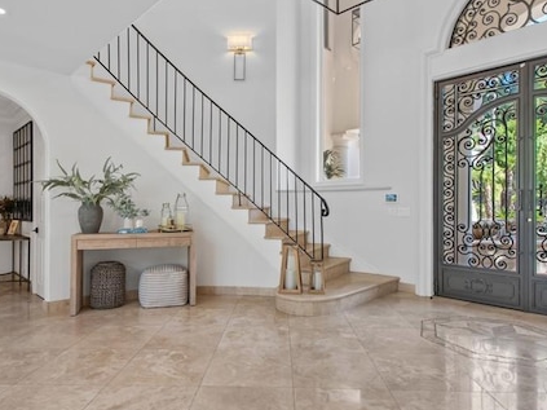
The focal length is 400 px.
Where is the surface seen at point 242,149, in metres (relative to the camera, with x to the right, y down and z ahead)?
(-0.51, -0.91, 6.62)

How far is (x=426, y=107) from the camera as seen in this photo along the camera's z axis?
5062 millimetres

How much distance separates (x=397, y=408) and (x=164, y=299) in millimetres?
2998

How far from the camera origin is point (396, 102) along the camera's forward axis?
5.39 metres

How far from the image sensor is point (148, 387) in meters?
2.63

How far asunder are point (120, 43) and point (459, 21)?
4791 mm

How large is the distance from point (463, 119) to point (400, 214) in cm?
138

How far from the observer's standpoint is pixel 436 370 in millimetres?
2926

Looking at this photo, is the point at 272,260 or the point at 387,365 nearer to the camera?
the point at 387,365

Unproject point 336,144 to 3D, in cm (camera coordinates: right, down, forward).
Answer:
(108, -104, 694)

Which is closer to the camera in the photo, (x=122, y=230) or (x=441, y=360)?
(x=441, y=360)

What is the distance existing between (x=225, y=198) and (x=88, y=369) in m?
2.71

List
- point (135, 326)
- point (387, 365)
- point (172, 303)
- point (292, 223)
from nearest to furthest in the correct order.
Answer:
point (387, 365), point (135, 326), point (172, 303), point (292, 223)

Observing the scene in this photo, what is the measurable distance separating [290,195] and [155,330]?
325 cm

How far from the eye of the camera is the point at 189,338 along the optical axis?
3.59 meters

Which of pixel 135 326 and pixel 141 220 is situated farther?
pixel 141 220

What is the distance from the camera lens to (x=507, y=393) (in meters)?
2.57

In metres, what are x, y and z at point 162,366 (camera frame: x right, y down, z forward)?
(-0.82, 1.18, 2.97)

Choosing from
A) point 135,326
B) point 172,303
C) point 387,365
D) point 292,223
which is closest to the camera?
point 387,365

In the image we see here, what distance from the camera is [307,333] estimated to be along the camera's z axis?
3.76 m

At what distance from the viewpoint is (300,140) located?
639 cm

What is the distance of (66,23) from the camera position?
133 inches

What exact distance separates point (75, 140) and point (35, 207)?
1.15 meters
